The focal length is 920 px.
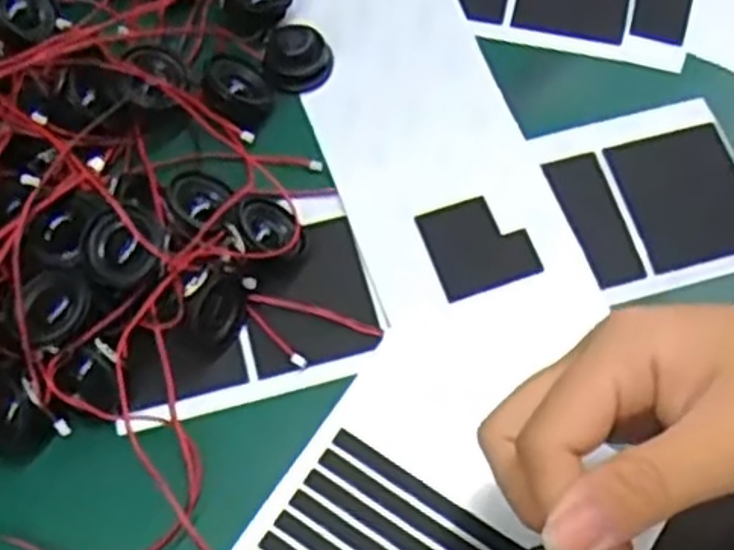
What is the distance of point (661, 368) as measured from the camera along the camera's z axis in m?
0.229

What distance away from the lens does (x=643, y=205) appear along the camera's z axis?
1.219 feet

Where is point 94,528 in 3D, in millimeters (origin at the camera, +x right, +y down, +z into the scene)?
(-95, 89, 320)

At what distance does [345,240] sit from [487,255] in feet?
0.188

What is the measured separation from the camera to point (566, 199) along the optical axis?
37.3 centimetres

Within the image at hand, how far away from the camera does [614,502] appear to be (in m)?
0.216

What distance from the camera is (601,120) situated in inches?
15.42

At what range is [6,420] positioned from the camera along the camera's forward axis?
0.326 meters

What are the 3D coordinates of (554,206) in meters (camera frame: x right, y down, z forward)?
(0.076, -0.027, 0.373)

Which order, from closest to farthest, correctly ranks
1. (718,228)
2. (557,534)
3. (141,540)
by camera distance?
(557,534) < (141,540) < (718,228)

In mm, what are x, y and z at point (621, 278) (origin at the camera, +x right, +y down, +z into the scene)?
(99, 1, 357)

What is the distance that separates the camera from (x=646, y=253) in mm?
362

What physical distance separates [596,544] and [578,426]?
0.098 ft

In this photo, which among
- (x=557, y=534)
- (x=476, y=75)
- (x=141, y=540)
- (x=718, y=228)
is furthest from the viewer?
(x=476, y=75)

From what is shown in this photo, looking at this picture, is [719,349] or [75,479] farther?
[75,479]

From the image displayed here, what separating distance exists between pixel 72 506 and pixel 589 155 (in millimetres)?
243

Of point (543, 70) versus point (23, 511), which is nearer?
point (23, 511)

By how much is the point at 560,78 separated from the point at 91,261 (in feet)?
0.700

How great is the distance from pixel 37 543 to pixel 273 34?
22.9cm

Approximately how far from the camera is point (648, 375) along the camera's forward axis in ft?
0.754

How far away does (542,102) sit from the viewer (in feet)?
1.314

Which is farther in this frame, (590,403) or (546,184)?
(546,184)

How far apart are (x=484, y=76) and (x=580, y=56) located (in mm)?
44
